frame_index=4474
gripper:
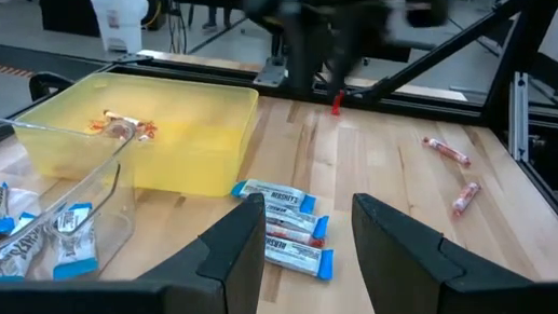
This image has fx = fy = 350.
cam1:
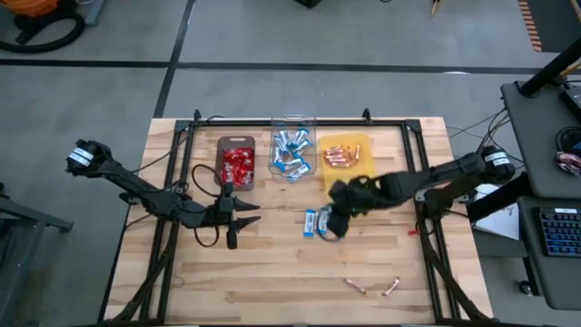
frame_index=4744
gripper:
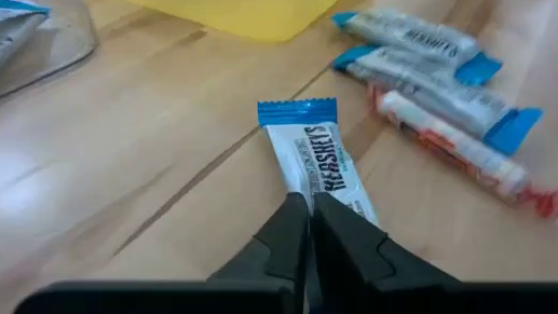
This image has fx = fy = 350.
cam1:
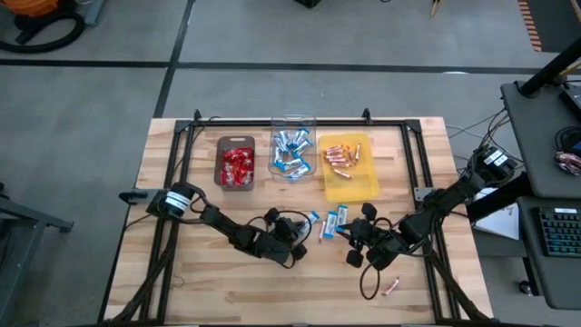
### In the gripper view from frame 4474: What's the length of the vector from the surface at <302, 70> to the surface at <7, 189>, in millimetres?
344

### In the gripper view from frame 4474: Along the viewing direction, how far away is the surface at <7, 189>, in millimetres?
378

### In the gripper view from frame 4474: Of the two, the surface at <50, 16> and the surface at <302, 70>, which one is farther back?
surface at <50, 16>

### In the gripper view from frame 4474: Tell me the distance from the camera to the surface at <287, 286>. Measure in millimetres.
310

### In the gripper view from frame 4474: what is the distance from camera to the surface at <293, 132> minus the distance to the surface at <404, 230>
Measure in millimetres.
473

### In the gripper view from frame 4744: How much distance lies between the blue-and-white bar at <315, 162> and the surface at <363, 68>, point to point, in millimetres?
69

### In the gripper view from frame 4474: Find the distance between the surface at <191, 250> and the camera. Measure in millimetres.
69

